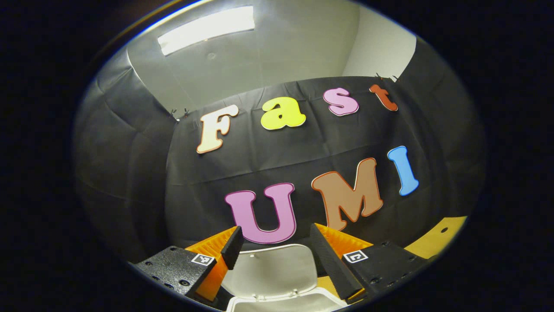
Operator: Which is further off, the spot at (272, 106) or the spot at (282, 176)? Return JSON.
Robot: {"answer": "spot at (272, 106)"}
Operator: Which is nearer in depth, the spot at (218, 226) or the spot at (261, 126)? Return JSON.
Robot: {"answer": "spot at (218, 226)"}
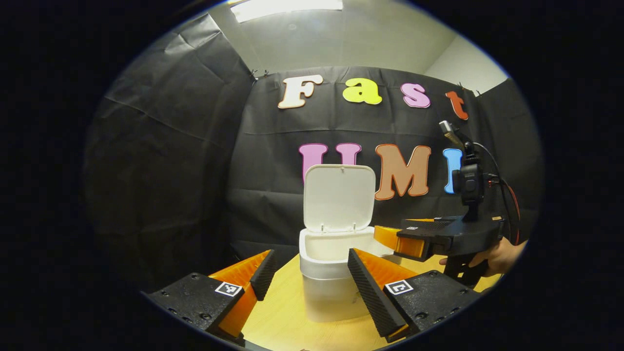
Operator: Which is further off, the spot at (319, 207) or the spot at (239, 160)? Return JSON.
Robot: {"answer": "spot at (239, 160)"}
